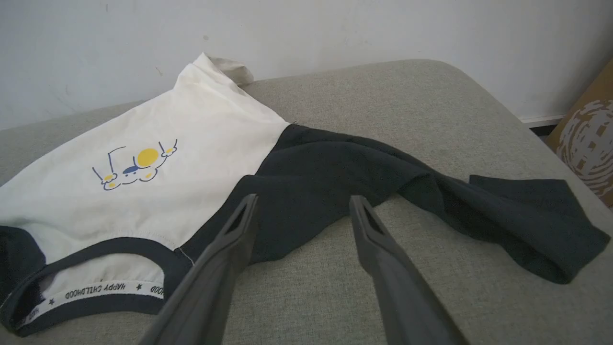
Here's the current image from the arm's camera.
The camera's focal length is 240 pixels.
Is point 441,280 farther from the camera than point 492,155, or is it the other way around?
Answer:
point 492,155
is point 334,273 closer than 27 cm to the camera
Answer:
Yes
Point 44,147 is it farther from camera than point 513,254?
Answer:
Yes
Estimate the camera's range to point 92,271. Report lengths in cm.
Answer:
19
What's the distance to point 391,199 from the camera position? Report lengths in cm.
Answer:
21
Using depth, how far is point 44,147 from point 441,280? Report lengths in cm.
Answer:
51
